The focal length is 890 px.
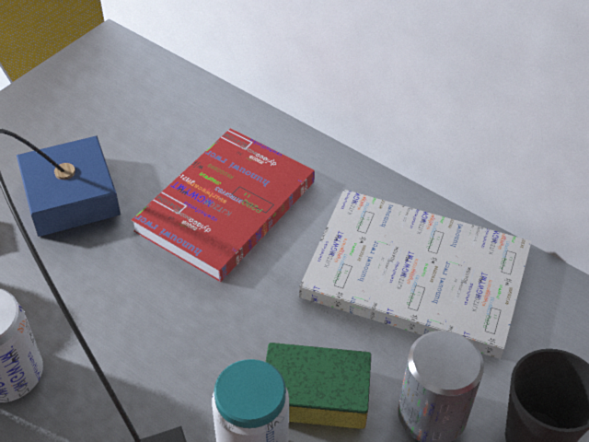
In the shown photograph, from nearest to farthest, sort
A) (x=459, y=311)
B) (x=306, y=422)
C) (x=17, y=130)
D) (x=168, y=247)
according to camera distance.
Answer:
(x=306, y=422), (x=459, y=311), (x=168, y=247), (x=17, y=130)

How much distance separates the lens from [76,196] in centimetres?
109.4

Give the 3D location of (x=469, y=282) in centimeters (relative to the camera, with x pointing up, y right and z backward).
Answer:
(-7.2, 20.5, -104.2)

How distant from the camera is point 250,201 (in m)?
1.121

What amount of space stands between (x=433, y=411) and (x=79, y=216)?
504 mm

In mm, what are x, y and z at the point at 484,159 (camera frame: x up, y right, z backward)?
(74, 229, -1070)

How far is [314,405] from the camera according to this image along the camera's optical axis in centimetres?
91.5

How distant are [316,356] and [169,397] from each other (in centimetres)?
16.5

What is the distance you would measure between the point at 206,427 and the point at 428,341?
0.830 feet

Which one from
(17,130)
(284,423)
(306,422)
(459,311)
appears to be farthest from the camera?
(17,130)

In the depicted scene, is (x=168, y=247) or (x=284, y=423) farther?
(x=168, y=247)

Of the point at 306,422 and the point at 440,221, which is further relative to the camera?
the point at 440,221

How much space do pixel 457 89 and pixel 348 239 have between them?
22.0cm

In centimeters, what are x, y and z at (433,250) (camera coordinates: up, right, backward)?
(-3.5, 16.8, -107.3)

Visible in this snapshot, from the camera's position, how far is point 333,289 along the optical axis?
1.033 metres

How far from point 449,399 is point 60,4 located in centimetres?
227.7

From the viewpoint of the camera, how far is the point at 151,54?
52.88 inches

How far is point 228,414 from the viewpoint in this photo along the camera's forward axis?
788 millimetres

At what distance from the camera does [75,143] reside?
1155 millimetres

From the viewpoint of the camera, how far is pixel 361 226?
109.6cm

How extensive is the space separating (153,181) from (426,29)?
40.9 centimetres

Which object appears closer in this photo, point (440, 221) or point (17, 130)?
point (440, 221)

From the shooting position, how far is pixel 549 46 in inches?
35.90
